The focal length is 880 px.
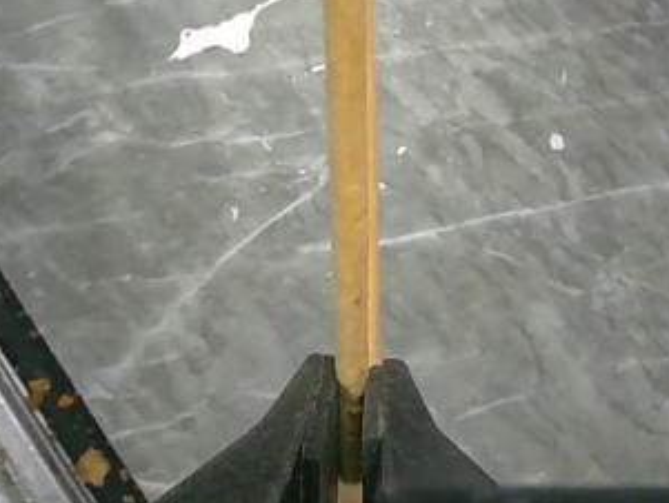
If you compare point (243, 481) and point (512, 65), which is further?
point (512, 65)

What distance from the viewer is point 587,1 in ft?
1.272

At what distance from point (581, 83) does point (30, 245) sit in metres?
0.242

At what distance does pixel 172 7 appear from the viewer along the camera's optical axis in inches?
14.73

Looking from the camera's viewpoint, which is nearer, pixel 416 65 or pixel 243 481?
pixel 243 481

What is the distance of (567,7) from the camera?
0.386 metres

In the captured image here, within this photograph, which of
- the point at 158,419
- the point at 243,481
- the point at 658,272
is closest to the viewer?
the point at 243,481

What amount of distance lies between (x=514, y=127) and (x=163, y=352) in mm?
175

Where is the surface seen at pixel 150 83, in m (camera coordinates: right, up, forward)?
(-0.076, 0.069, 0.368)

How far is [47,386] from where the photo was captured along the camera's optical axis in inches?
14.12

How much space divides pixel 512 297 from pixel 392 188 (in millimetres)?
68

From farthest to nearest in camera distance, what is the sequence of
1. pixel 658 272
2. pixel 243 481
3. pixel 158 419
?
pixel 658 272, pixel 158 419, pixel 243 481

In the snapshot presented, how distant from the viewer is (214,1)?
376mm

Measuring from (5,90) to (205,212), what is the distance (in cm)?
9.5

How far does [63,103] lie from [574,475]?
0.853ft

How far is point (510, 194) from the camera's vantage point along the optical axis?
1.220ft

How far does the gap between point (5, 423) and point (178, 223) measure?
0.336ft

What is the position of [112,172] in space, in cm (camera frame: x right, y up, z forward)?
(-9.0, 3.2, 36.2)

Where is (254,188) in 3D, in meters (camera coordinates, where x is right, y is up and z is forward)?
(-0.033, 0.026, 0.365)

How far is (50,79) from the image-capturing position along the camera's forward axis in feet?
1.201

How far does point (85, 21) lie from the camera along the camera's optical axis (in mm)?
371

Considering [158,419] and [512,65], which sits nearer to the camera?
[158,419]

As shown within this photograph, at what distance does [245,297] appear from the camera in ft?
1.174
